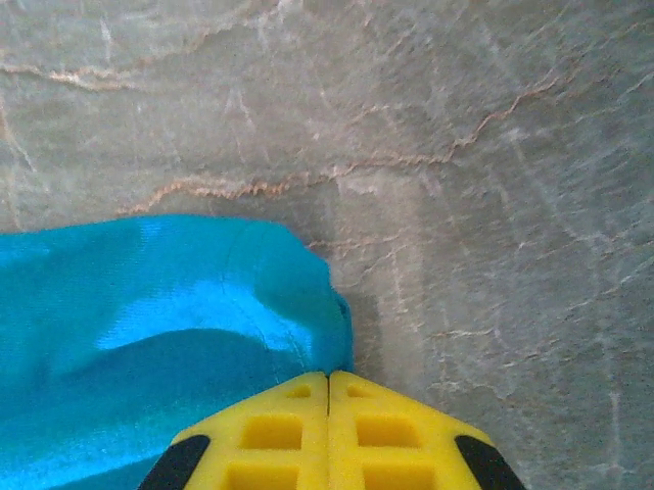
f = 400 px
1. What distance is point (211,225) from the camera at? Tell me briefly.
Around 3.6 in.
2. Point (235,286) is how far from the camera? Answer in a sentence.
The depth is 3.6 in.
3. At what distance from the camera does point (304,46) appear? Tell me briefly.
Approximately 3.6 in.
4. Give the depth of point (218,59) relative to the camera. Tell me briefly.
3.5 in or so.
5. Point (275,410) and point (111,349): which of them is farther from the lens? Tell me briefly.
Farther: point (111,349)
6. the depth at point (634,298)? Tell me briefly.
Depth: 4.3 in.
